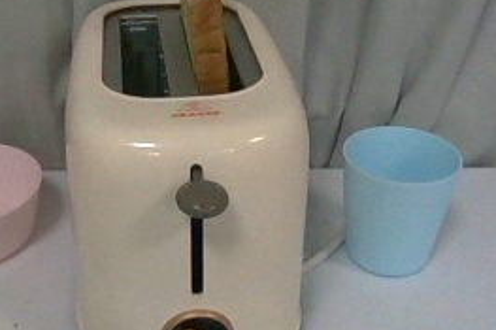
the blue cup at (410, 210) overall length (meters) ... 0.103
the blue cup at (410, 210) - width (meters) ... 0.067
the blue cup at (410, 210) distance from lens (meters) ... 0.479
